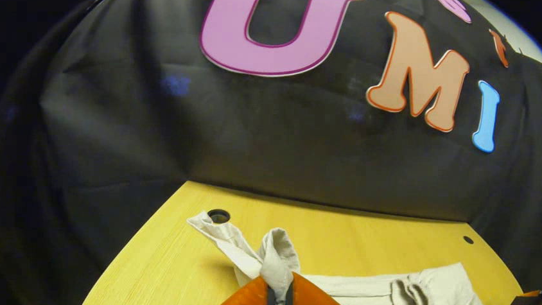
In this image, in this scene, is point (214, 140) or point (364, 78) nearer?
point (364, 78)

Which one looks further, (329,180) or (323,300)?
(329,180)

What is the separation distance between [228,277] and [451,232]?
721 millimetres

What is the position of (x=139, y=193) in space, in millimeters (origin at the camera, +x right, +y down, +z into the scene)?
(-367, 110, 474)

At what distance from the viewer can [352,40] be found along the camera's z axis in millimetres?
339

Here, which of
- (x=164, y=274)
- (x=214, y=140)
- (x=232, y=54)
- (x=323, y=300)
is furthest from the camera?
(x=214, y=140)

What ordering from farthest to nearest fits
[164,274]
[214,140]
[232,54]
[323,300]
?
[214,140] > [232,54] > [164,274] > [323,300]

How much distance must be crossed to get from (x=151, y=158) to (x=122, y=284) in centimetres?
34.3

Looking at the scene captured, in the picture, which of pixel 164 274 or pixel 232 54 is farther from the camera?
pixel 232 54

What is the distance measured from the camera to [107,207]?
446mm

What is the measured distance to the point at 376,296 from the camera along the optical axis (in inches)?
8.86

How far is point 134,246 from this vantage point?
276mm

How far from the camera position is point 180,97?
0.40 metres

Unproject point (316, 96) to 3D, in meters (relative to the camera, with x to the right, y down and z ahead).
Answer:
(0.091, -0.132, 0.400)

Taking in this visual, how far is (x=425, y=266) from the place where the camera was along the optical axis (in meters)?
0.30

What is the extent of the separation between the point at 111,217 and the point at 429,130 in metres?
0.94

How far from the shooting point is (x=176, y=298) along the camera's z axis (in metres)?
0.20

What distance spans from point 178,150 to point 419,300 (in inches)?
24.20

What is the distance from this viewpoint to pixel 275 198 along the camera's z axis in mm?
534

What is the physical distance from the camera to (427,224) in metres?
0.49

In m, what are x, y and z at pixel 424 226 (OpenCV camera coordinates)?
(0.487, 0.243, 0.477)

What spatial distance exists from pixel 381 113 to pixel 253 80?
284 mm

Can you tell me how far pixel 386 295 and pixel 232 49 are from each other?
58.6 cm
